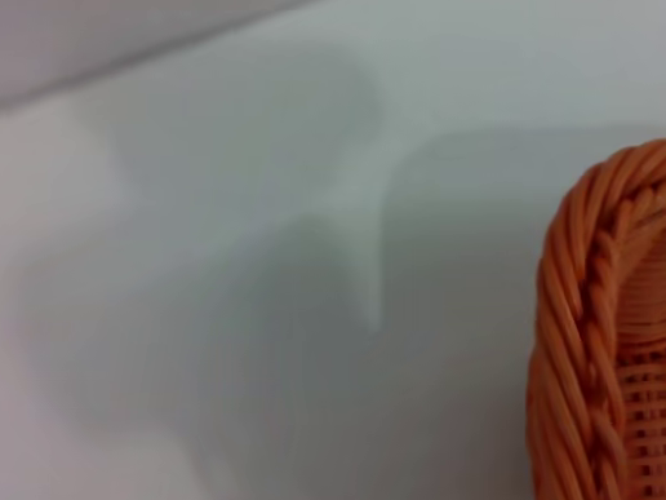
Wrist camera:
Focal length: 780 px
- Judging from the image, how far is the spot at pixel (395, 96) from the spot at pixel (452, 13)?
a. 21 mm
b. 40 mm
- b. 40 mm
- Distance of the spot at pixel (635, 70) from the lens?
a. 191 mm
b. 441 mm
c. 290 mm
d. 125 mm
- c. 290 mm
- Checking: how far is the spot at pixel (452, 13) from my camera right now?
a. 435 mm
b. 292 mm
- b. 292 mm
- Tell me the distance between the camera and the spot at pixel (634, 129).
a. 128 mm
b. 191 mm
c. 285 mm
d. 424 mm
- c. 285 mm
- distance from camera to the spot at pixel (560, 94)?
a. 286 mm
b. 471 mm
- a. 286 mm
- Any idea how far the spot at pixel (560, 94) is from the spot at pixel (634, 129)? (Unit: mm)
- 29 mm.
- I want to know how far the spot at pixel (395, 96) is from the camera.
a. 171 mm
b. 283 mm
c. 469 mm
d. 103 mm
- b. 283 mm
